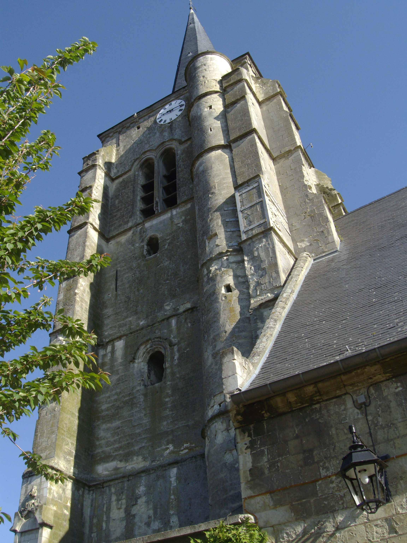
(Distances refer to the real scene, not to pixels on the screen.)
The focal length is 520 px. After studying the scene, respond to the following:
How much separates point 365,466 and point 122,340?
25.5ft

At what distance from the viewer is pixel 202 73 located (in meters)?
14.2

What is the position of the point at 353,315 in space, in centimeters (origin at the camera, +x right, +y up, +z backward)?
(170, -50, -594)

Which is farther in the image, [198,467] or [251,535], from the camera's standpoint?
[198,467]

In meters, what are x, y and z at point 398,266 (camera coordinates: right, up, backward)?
(2.52, 0.07, -6.77)

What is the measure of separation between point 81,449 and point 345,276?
566 cm

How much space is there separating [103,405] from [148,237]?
427cm

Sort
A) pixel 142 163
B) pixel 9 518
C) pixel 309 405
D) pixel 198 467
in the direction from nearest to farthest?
pixel 9 518 < pixel 309 405 < pixel 198 467 < pixel 142 163

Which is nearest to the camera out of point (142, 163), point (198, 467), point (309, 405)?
point (309, 405)

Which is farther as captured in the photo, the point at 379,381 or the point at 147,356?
the point at 147,356

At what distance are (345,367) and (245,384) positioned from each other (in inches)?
46.1

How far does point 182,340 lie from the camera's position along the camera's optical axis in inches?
393

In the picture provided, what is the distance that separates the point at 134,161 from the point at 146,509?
10.1 metres

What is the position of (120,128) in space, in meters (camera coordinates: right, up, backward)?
(-2.74, 4.70, -17.22)

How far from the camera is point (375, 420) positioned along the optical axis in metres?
4.43

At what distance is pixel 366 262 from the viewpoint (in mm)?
7707

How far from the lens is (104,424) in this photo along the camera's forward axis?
9.95 meters

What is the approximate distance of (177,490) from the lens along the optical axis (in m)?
8.15

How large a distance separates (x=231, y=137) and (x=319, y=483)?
8.93 m

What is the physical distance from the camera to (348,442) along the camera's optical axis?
443cm

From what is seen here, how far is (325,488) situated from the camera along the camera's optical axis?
4.33m

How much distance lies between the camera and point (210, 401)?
7844 millimetres

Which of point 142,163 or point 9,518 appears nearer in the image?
point 9,518
